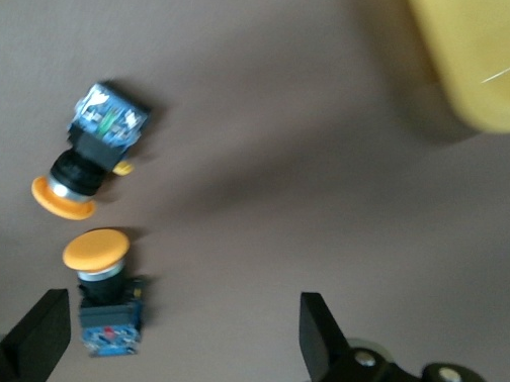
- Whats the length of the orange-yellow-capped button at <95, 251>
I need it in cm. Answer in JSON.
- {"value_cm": 4}
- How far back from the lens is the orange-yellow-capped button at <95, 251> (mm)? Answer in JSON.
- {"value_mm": 241}
